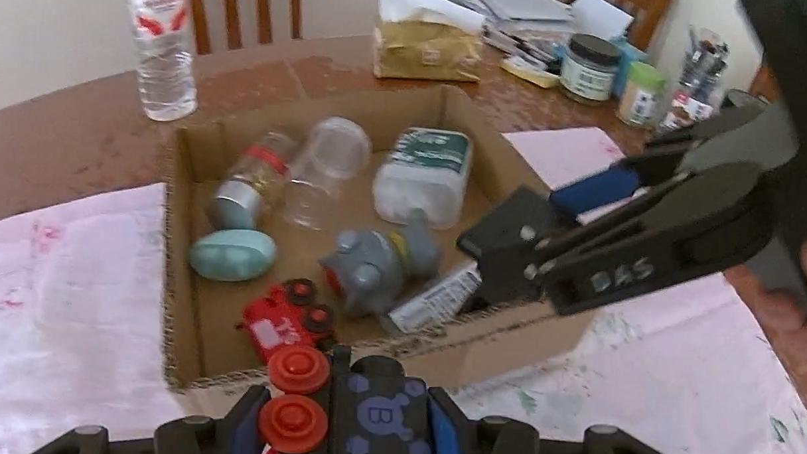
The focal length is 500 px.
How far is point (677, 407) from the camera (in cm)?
28.5
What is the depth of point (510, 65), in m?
0.597
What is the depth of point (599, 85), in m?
0.531
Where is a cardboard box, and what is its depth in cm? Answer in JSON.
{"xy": [480, 350], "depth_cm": 26.4}
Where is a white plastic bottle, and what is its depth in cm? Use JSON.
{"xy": [160, 12], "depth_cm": 41.2}
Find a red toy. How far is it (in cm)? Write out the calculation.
Pixel: (285, 317)
Edge pixels: (254, 346), (320, 304)
Size in the image = sqrt((320 - 254)^2 + (346 - 304)^2) = 78 px
True size ≈ 4.5 cm
Distance from the camera = focal length * true size / size in the image = 500 * 4.5 / 78 = 28.8 cm
